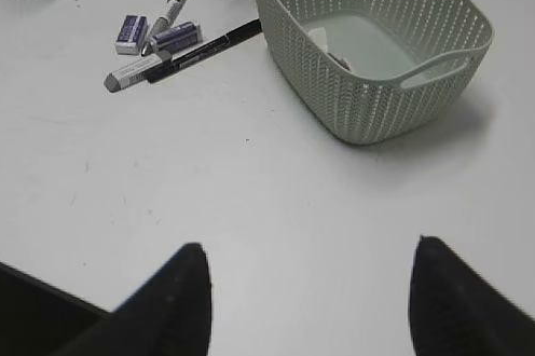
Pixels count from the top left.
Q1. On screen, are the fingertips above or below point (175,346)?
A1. above

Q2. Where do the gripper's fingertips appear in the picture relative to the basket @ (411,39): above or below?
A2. below

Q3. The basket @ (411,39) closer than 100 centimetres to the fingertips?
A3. yep

